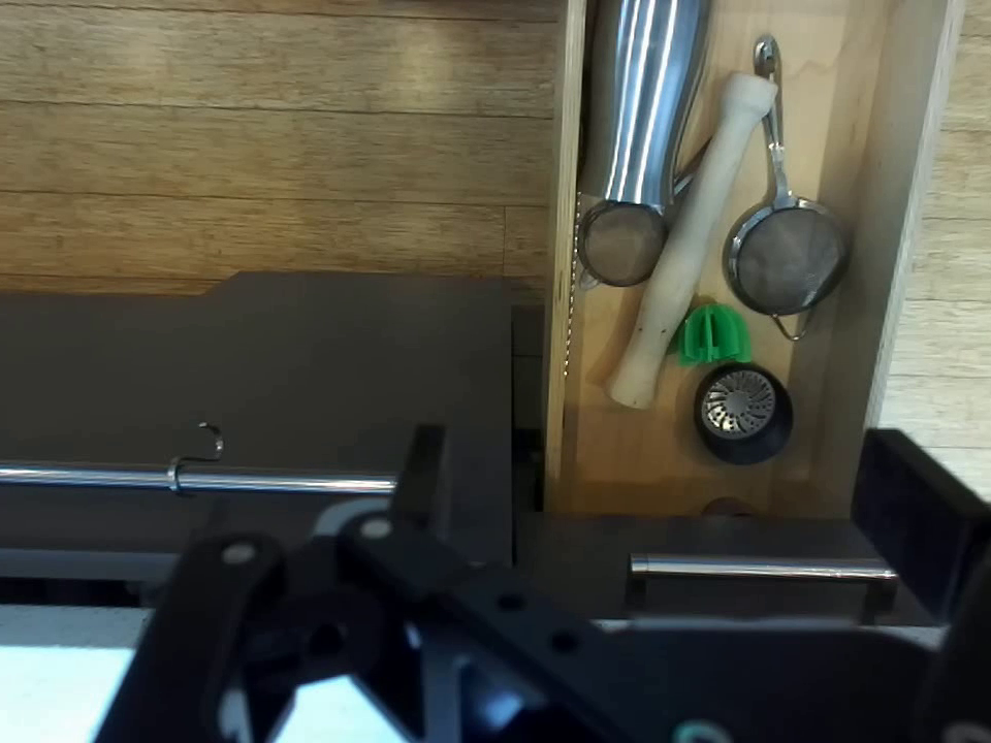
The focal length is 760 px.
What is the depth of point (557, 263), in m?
0.560
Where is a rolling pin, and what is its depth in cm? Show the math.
Position in the image: (747, 91)
Endpoints: (626, 406), (755, 76)
Size in pixels = √((755 − 626)² + (406 − 76)²) = 354 px
Real size ≈ 27.6 cm
Depth = focal length × real size ÷ size in pixels = 760 × 27.6 ÷ 354 = 59.3 cm
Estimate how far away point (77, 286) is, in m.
1.293
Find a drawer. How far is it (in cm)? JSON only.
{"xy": [867, 47], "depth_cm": 58.8}
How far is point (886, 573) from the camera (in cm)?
47.6
